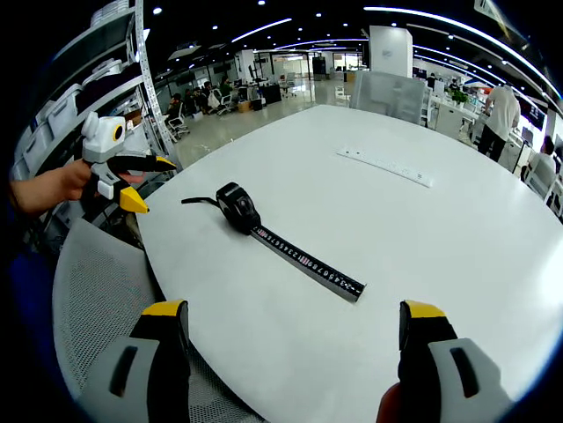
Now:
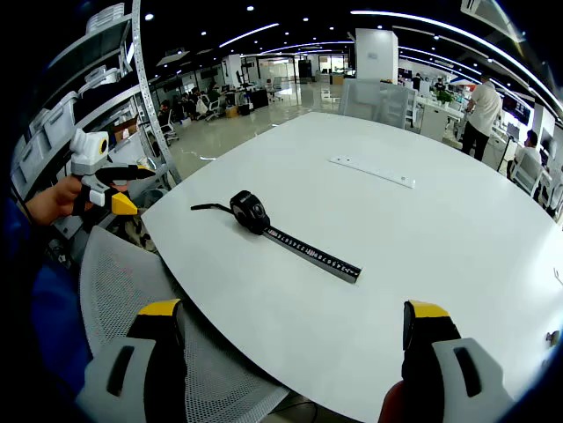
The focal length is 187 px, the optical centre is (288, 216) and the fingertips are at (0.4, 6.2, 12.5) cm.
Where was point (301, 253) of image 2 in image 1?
[292, 260]
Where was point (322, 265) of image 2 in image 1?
[316, 277]
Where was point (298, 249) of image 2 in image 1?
[290, 255]
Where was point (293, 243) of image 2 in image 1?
[284, 247]
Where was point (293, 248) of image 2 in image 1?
[284, 254]
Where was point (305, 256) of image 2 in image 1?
[297, 265]
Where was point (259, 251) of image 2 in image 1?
[246, 253]
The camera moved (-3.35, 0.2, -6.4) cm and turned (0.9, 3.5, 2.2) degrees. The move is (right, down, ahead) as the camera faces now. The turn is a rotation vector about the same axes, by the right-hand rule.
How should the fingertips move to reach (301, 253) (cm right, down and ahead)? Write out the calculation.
Same point in image 1: (292, 260)
Lens distortion: small
Without the rotation = (292, 260) rotated by (-0.9, -3.5, -2.2) degrees = (282, 263)
Disparity in x = 282 - 301 = -19 px
Pixels from centre = 282 - 288 = -6 px
Depth = (focal length × move right - pixels from centre × move ahead) / disparity = (187 × (-3.35) - (-6) × (-6.4)) / (-19) = (-626.45 - 38.4) / (-19) = -664.85 / (-19) = 35.0 cm
Right of the camera = (x - centre x) × depth / focal length = (301 - 288) × 35.0 / 187 = 2.4 cm
Down from the camera = (y - centre y) × depth / focal length = (253 - 216) × 35.0 / 187 = 6.9 cm
Offset = (right, down, depth) - fingertips = (2.4, 6.9, 35.0) - (0.4, 6.2, 12.5) = (2.0, 0.7, 22.5) cm
Is that point where the fingertips would close? no
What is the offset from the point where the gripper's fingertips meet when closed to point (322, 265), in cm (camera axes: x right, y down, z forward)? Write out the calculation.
Same point in image 1: (316, 277)
Lens distortion: small
Without the rotation = (316, 277) rotated by (-0.9, -3.5, -2.2) degrees = (307, 279)
Disparity in x = 307 - 322 = -15 px
Pixels from centre = 307 - 288 = 19 px
Depth = (focal length × move right - pixels from centre × move ahead) / disparity = (187 × (-3.35) - 19 × (-6.4)) / (-15) = (-626.45 - (-121.6)) / (-15) = -504.85 / (-15) = 33.7 cm
Right of the camera ≈ 6.4 cm
Down from the camera ≈ 9.2 cm
Offset = (right, down, depth) - fingertips = (6.4, 9.2, 33.7) - (0.4, 6.2, 12.5) = (6.0, 3.0, 21.2) cm
Is that point where the fingertips would close? no
